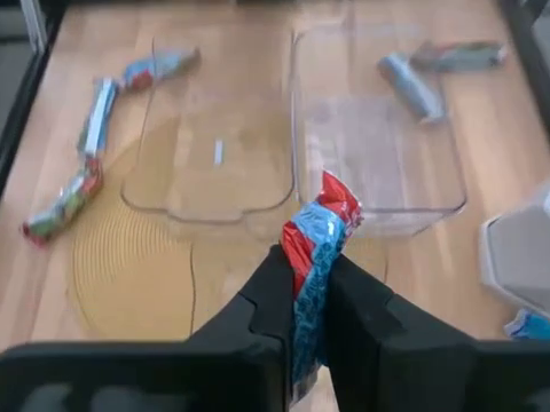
Question: Checking: how far is the red-and-blue granola bar near (x=315, y=247) from my camera right now? A rough figure will do. Say it as you would aloud.
Answer: nine centimetres

Question: Point (x=528, y=299) is how far from the camera? A rough figure will do. Say it as you would aloud.
Answer: thirty-six centimetres

Question: Give me the direct distance from the red-and-blue granola bar near (x=315, y=247) to point (x=450, y=298). A rough figure will do. Say it as you would aloud.
Answer: thirty-seven centimetres

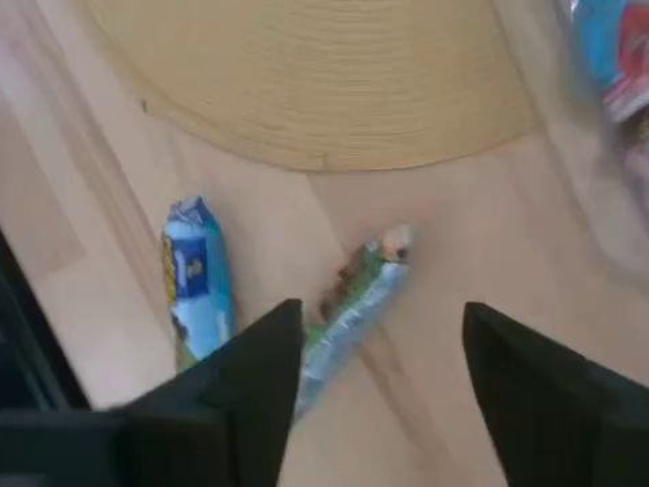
Question: Checking: how far is point (x=330, y=108) from my camera right now? A rough figure will do. Say it as you would aloud.
Answer: twenty-two centimetres

Question: Point (x=545, y=134) is how far from the camera? A rough figure will do. Say it as you would aloud.
Answer: twenty centimetres

Question: Give me the direct distance from point (x=415, y=175) to the blue bar near (x=196, y=290). A rough figure will do. Say it as you would aloud.
Answer: thirteen centimetres

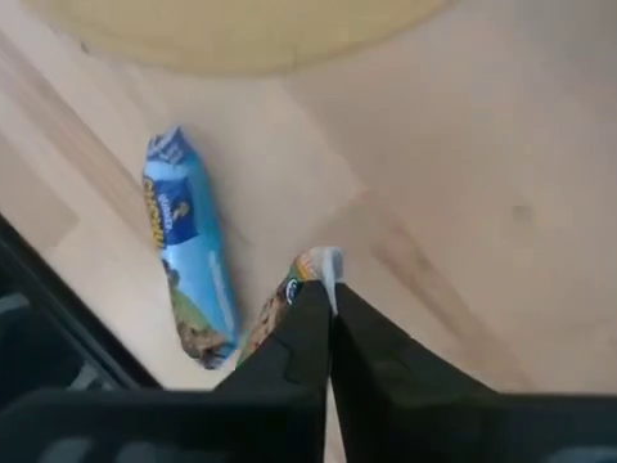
Question: Checking: how far is point (x=393, y=232) from my camera right now? A rough figure will do. Say it as you would aloud.
Answer: twenty centimetres

Question: Point (x=120, y=317) is how far from the camera? A rough figure will do. Say it as you would aloud.
Answer: twenty-six centimetres

Question: Give me the direct distance from the blue bar near (x=184, y=257) to point (x=172, y=148). A rough figure will do. Say it as you would aloud.
Answer: five centimetres

